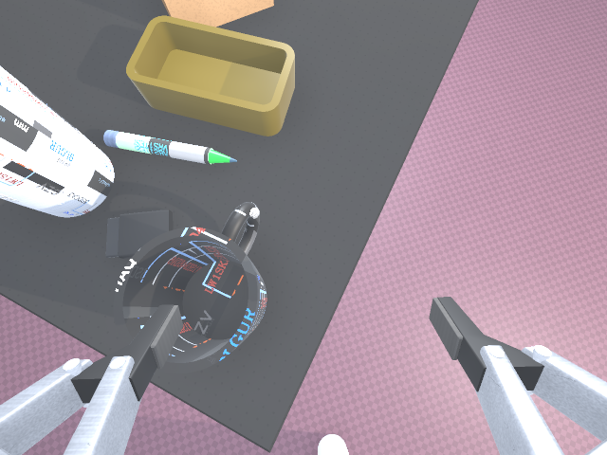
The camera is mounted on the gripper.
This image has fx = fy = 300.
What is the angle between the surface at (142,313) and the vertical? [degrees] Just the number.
2
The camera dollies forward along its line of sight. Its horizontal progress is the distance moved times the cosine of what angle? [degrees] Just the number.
75
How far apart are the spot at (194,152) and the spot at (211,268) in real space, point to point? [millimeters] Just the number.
103
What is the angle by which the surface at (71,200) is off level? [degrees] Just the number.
88
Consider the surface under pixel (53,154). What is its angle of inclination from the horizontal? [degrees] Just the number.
89
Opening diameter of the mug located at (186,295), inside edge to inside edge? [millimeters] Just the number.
67
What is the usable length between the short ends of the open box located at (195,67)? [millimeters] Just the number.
122
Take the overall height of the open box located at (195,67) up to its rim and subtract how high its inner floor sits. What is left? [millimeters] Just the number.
30
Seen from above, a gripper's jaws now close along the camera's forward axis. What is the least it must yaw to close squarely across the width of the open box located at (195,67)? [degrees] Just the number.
15
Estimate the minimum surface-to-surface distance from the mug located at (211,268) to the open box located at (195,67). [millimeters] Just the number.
86
